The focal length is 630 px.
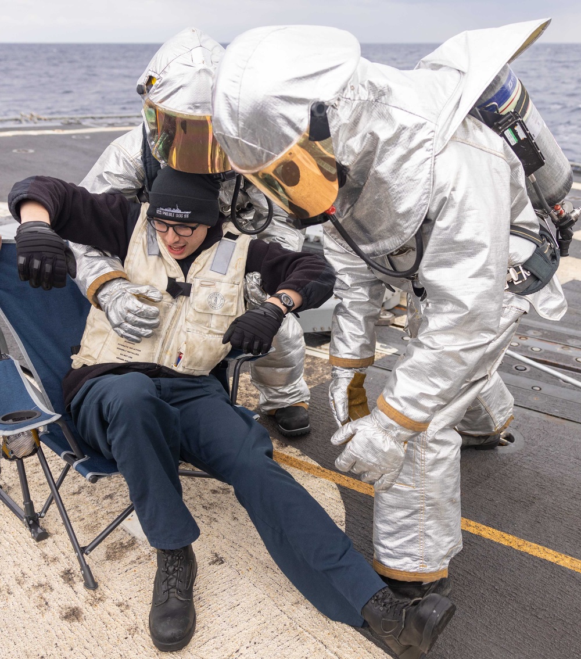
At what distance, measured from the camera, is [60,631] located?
2.01 meters

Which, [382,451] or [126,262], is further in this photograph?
[126,262]

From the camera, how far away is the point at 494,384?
2824mm

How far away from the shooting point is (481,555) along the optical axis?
244 centimetres

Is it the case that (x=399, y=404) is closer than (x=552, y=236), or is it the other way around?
(x=399, y=404)

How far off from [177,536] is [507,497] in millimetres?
1508

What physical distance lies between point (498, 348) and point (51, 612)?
1.72 m

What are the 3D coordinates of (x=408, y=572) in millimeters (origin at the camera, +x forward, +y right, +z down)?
(2152, 403, 827)

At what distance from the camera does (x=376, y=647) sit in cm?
200

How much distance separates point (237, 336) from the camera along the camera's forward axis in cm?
213

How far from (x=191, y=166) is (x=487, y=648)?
194 cm

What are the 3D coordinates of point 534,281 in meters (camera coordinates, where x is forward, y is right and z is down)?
(2.17, 0.84, -0.16)

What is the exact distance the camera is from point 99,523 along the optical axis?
8.19 feet

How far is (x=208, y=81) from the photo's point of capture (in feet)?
8.03

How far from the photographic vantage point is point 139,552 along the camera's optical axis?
2.36m

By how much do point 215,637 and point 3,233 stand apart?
10.6ft

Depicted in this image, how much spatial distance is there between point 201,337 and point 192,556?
30.5 inches

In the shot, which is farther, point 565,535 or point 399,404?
point 565,535

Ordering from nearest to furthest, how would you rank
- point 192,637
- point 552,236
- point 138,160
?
point 192,637
point 552,236
point 138,160

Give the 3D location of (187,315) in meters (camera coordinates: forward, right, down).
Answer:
(2.38, -0.39, -0.05)

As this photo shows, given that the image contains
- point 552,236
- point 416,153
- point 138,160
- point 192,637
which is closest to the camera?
point 416,153

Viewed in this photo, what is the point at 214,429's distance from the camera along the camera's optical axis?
223 centimetres

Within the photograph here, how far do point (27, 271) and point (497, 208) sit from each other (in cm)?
145
